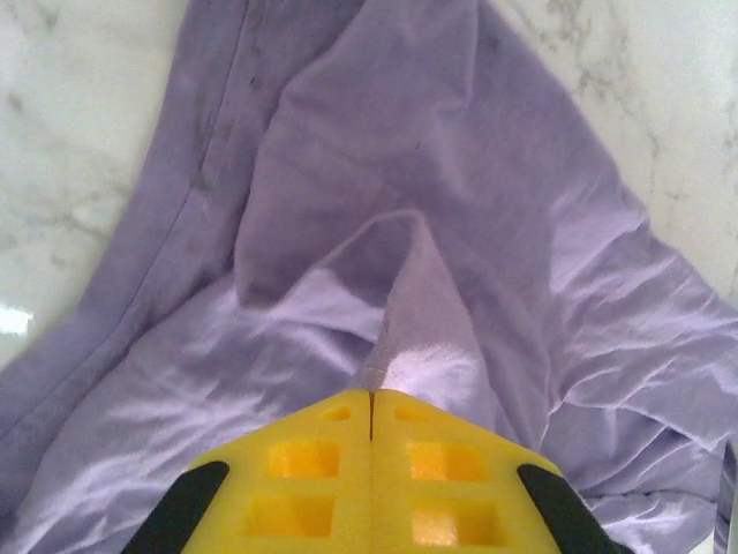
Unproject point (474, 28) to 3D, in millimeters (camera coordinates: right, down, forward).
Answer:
(35, -81, 148)

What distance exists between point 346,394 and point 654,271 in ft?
0.72

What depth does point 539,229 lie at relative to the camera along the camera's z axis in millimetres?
184

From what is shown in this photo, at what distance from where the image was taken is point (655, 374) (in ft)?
1.01

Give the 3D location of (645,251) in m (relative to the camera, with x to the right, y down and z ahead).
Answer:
(0.142, -0.012, 0.229)

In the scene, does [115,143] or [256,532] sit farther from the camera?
[115,143]

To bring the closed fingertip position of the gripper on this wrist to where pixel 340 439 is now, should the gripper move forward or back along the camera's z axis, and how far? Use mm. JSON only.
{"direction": "back", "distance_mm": 23}

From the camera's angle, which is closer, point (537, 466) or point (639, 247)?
point (537, 466)

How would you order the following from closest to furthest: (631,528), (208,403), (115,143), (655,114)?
(115,143) < (208,403) < (655,114) < (631,528)

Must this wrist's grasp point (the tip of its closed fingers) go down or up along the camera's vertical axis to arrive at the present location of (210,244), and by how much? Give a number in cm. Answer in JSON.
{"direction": "up", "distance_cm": 4.0}

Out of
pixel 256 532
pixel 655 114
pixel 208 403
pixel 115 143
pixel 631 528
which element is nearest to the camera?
pixel 256 532

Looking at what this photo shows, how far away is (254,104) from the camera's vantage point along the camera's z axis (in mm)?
141

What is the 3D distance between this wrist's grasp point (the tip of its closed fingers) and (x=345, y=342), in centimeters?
8.5

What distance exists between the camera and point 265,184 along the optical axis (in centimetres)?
14.5

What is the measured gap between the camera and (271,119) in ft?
0.47

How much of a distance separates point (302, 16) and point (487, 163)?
82 mm

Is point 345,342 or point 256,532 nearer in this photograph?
point 256,532

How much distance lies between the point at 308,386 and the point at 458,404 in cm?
6.1

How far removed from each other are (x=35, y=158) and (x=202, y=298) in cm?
6.1

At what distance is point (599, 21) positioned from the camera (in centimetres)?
18.7

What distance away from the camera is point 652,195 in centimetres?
24.3

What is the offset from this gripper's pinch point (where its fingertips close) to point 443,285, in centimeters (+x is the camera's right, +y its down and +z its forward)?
(2.6, -2.6, 6.7)

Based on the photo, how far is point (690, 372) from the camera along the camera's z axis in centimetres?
33.3

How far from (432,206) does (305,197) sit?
0.05 m

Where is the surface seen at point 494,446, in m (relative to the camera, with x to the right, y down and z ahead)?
(0.020, 0.026, 0.070)

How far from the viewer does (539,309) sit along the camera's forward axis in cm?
20.9

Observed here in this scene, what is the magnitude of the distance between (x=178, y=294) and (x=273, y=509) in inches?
4.32
